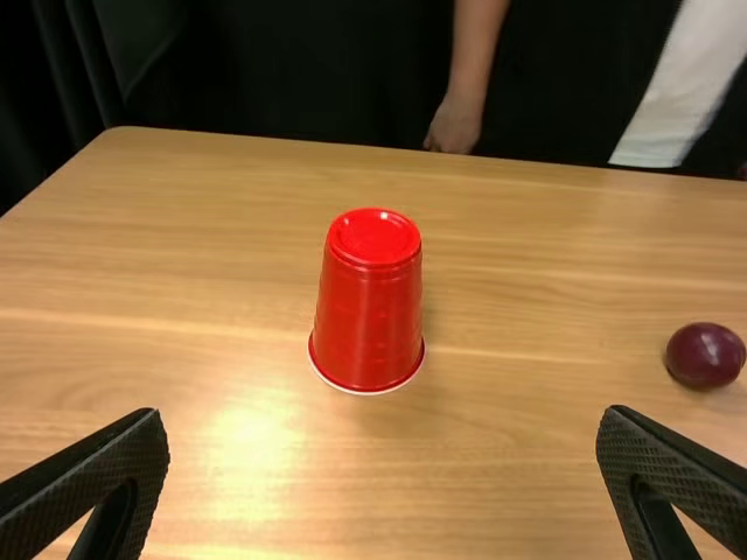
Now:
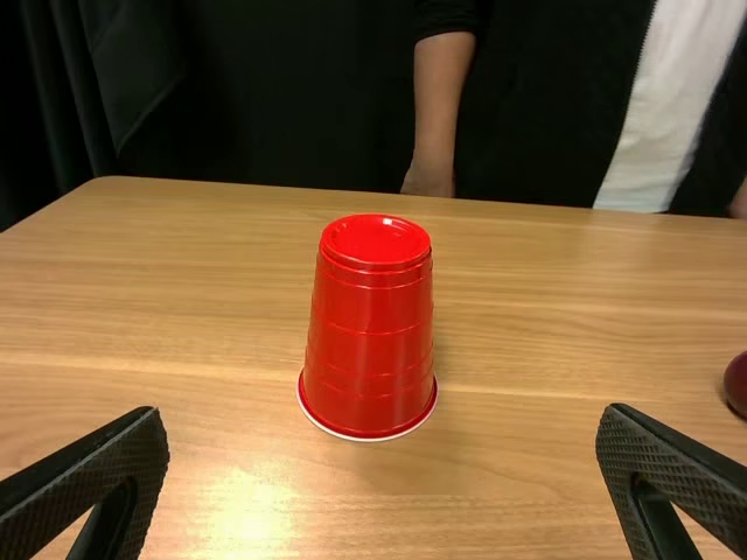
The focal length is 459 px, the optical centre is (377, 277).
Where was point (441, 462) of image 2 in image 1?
[424, 413]
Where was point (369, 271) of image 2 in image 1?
[367, 268]
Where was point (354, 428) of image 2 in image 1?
[353, 384]
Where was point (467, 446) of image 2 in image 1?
[446, 399]
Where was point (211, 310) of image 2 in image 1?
[230, 274]
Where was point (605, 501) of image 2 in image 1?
[551, 446]
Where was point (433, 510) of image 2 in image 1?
[415, 451]
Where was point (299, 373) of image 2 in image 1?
[309, 335]
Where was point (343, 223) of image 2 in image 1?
[346, 219]
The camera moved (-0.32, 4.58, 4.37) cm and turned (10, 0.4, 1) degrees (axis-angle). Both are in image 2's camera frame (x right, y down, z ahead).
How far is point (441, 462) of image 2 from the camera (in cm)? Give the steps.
Match in image 1: (424, 413)
Lens distortion: small
With the camera's turn undone = (424, 413) rotated by (-10, -0.4, -1) degrees = (427, 505)
Disparity in y = 505 − 462 = 43 px
Pixels from centre = 505 − 277 = 228 px
Depth = (focal length × move down − pixels from centre × move ahead) ÷ disparity = (459 × 4.58 − 228 × 4.37) ÷ 43 = (2102.22 − 996.36) ÷ 43 = 1105.86 ÷ 43 = 25.7 cm
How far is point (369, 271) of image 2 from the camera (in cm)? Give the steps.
Match in image 1: (367, 268)
Lens distortion: small
With the camera's turn undone = (367, 268) rotated by (-10, -0.4, -1) degrees = (364, 349)
Disparity in y = 349 − 271 = 78 px
Pixels from centre = 349 − 277 = 72 px
Depth = (focal length × move down − pixels from centre × move ahead) ÷ disparity = (459 × 4.58 − 72 × 4.37) ÷ 78 = (2102.22 − 314.64) ÷ 78 = 1787.58 ÷ 78 = 22.9 cm
